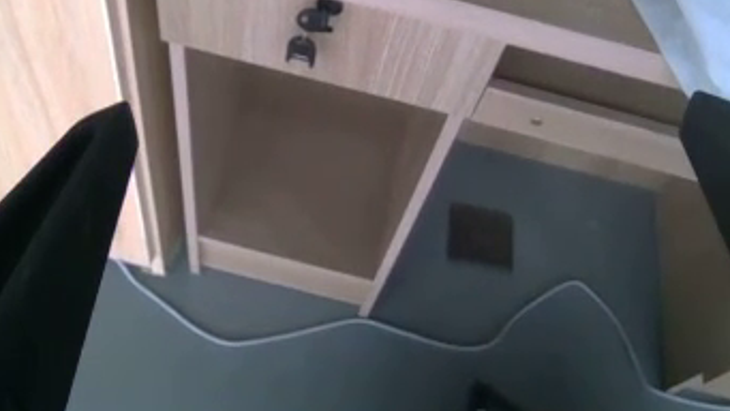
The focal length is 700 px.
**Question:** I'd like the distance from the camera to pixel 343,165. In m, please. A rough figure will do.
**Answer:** 1.09 metres.

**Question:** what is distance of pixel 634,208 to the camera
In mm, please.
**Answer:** 1298 millimetres.

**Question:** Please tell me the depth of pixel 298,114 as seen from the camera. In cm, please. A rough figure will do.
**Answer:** 112 centimetres.

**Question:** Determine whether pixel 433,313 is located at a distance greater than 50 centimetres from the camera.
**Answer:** Yes.

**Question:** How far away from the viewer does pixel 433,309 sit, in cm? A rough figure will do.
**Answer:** 114 centimetres.

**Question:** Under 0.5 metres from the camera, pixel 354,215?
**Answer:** No.

